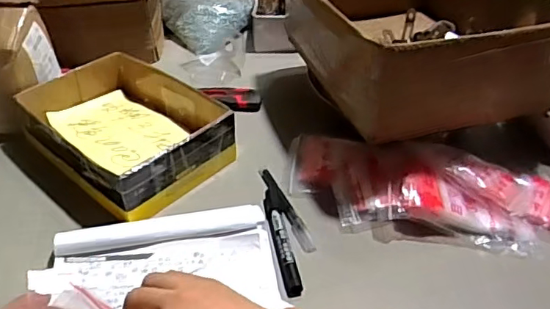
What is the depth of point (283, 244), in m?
0.547
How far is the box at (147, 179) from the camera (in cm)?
67.8
